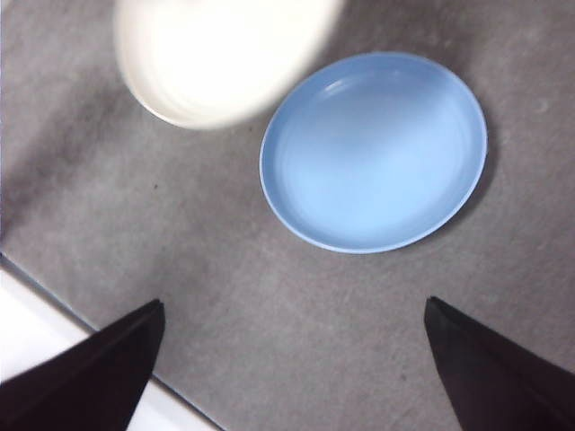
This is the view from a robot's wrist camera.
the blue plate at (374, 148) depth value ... 38.3 cm
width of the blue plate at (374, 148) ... 19.8 cm
